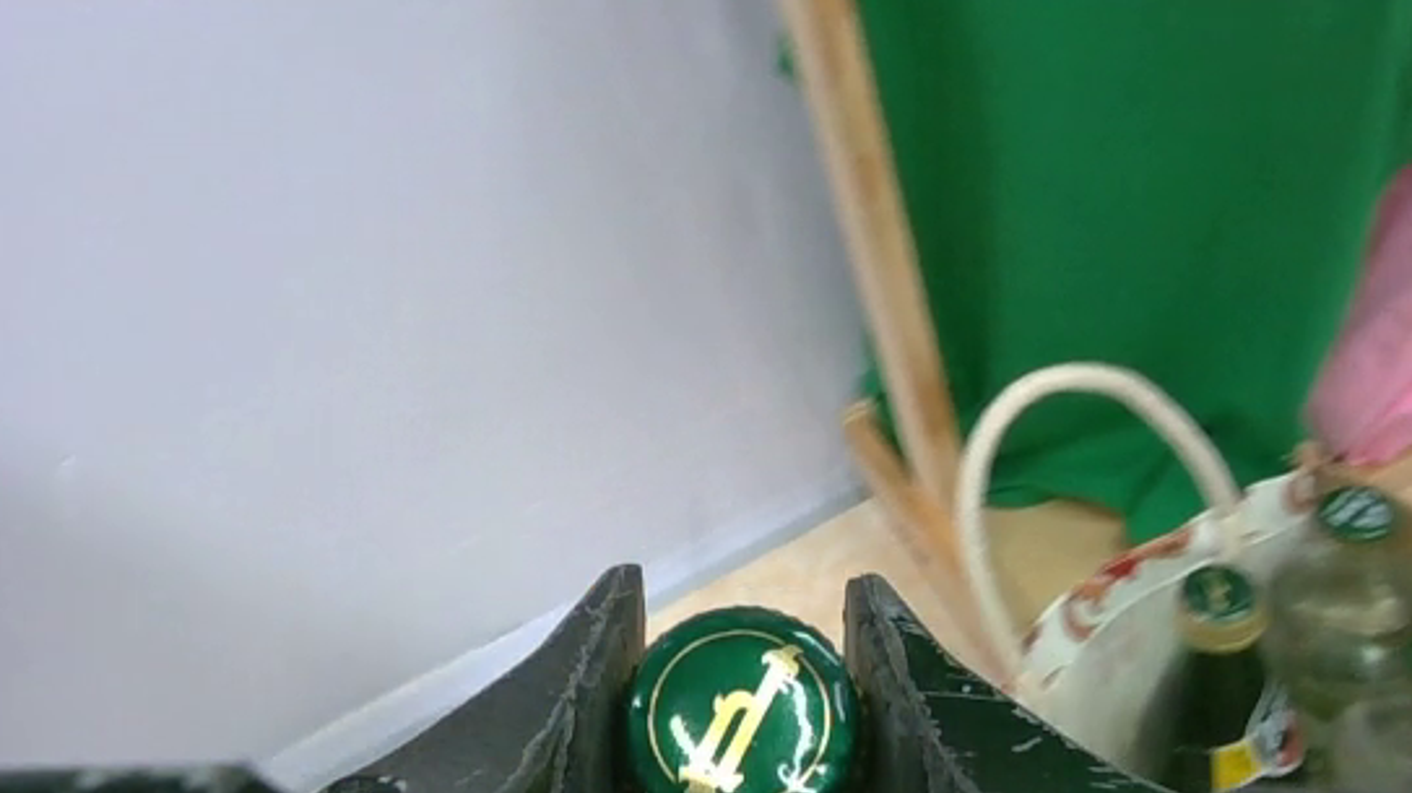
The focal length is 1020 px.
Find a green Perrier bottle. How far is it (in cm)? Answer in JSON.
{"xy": [1236, 724], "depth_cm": 36.0}
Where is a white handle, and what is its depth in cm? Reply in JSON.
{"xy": [1085, 375], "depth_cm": 36.2}
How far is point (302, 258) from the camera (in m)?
0.518
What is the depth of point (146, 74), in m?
0.452
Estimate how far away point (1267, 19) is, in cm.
38.1
